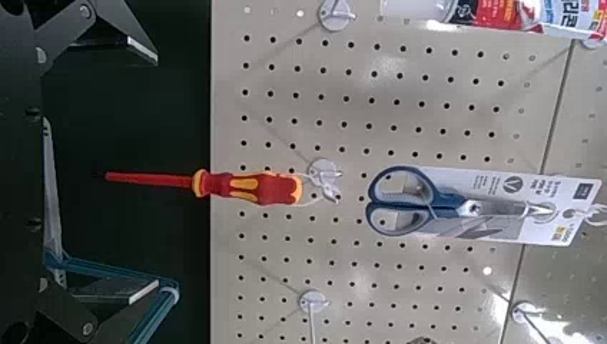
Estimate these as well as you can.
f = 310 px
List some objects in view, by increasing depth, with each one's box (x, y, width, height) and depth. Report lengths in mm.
1. red yellow screwdriver: [105, 169, 197, 36], 285 mm
2. blue handled scissors: [366, 166, 188, 70], 291 mm
3. white pegboard hook: [306, 159, 38, 45], 370 mm
4. white pegboard hook: [299, 290, 30, 54], 406 mm
5. white pegboard hook: [511, 301, 44, 43], 409 mm

